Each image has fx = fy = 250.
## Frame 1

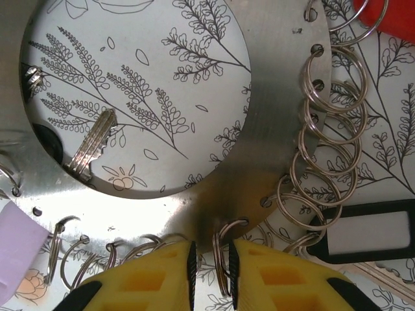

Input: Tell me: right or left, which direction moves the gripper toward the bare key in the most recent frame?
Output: Left.
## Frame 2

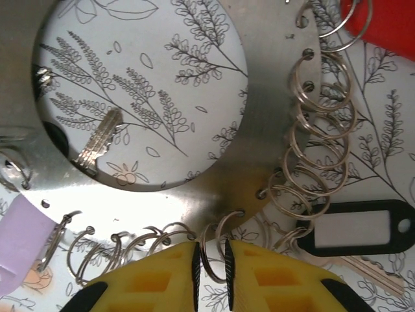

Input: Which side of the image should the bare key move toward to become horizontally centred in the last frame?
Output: Right.
